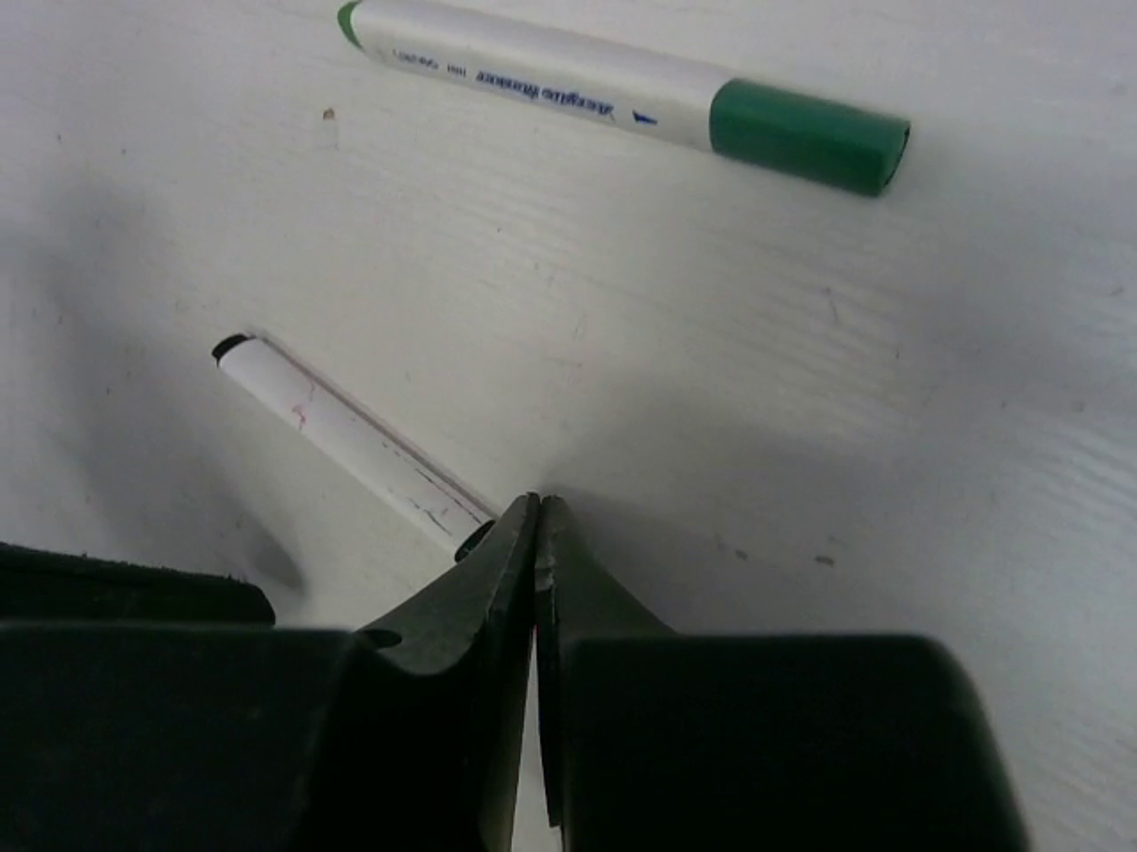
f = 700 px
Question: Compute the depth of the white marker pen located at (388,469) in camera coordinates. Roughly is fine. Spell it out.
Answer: seventeen centimetres

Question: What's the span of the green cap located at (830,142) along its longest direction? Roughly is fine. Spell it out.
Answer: three centimetres

